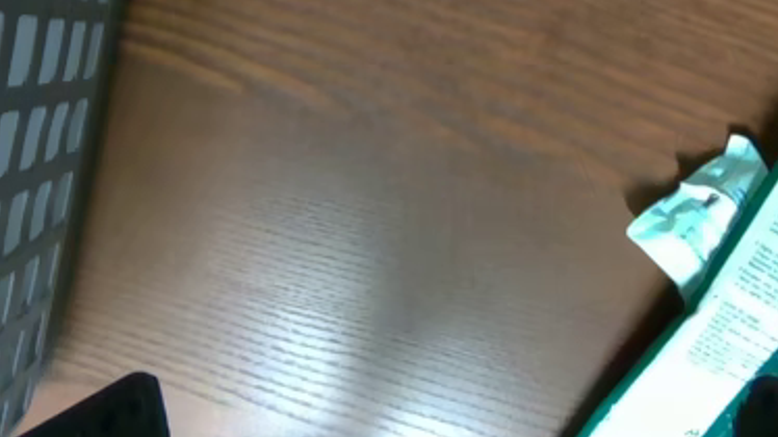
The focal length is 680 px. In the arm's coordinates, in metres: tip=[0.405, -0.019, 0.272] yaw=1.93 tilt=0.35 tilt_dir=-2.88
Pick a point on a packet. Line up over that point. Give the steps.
Packet: pixel (679, 232)
Spot straight below the gripper: (424, 178)
Offset right in the image ≈ 0.136 m
Offset up in the image ≈ -0.025 m
Image right, in the arm's axes = (cos(yaw), sin(yaw)) = (cos(1.93), sin(1.93)) = (-0.352, 0.936)
Image up, in the arm's axes = (-sin(yaw), cos(yaw)) = (-0.936, -0.352)
Move = offset right × image right + offset up × image up = 0.136 × (-0.352, 0.936) + (-0.025) × (-0.936, -0.352) = (-0.024, 0.136) m
Goal = tip + move = (0.405, -0.019) + (-0.024, 0.136) = (0.381, 0.117) m
Distance to move = √((-0.024)² + 0.136²) = 0.138 m
Lined up already (within 0.02 m)? 0.138 ≥ 0.02, so no
